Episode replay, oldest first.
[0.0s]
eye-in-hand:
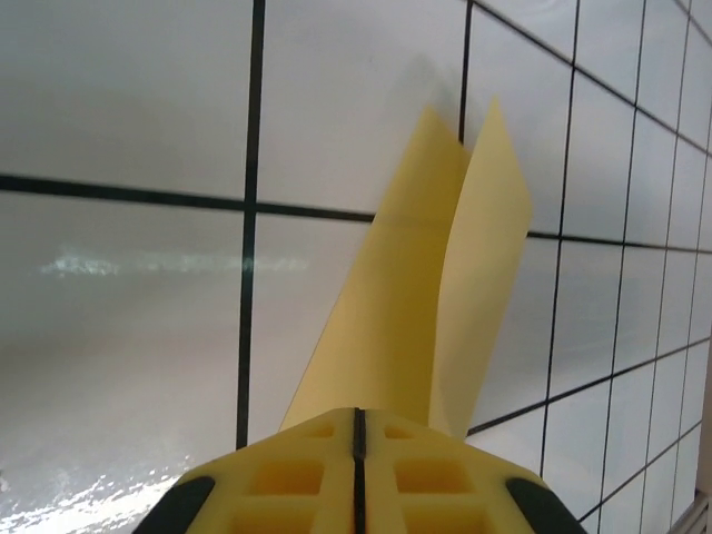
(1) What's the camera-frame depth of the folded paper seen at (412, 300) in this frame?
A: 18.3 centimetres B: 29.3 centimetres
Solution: A
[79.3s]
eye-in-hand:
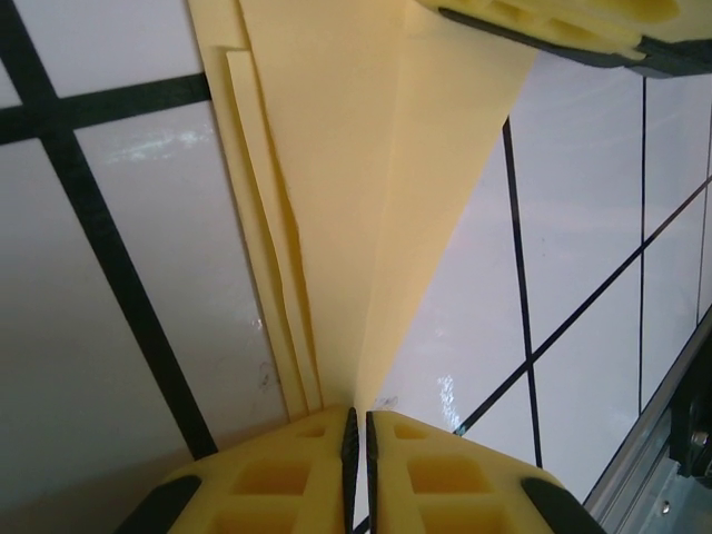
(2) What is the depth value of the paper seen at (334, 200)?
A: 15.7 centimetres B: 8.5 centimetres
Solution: B
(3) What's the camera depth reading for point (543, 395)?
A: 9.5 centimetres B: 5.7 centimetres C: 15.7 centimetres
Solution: C
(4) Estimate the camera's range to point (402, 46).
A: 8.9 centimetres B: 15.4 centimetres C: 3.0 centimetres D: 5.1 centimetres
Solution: A
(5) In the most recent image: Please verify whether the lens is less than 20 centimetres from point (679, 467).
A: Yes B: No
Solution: B
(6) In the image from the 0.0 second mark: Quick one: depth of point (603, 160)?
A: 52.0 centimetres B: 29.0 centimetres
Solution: B
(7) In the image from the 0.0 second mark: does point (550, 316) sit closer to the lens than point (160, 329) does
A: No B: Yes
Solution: A
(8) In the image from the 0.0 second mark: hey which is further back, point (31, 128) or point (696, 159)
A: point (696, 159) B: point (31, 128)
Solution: A
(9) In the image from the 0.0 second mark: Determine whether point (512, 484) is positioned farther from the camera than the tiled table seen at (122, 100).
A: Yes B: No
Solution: B
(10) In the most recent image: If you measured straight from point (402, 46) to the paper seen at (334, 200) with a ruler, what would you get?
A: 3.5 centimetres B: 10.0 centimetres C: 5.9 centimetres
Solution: A
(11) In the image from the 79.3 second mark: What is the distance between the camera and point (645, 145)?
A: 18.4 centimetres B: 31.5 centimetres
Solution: A
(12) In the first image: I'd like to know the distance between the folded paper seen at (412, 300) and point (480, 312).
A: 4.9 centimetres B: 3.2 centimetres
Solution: A
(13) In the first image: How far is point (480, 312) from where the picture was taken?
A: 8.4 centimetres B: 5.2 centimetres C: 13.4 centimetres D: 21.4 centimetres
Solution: D
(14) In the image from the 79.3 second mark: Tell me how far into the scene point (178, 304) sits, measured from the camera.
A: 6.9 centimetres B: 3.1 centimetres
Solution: A
